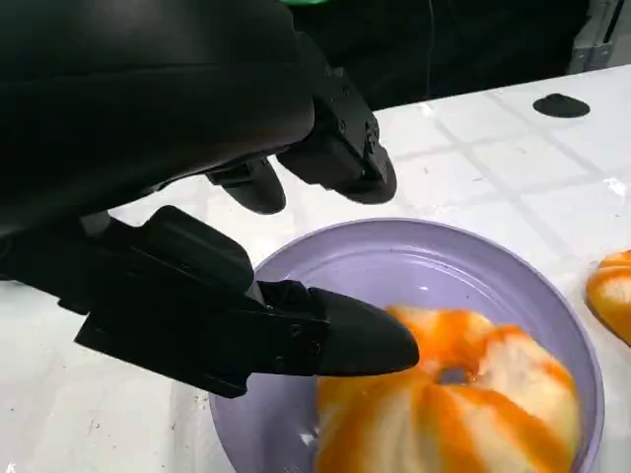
Along the camera's viewing axis, the point at (440, 96) is 0.640 m out.
Measured in 3D, the distance from the point at (527, 41) to the point at (377, 65) is 0.240 m.
From the lens, the point at (377, 65) is about 0.602 m away.
The estimated distance from the point at (442, 280) to the point at (440, 96) is 0.479 m.
Straight-line distance, the point at (371, 230) to the point at (581, 183): 0.207 m.
The point at (527, 41) sits deeper in the scene than the point at (262, 387), by 0.390 m.
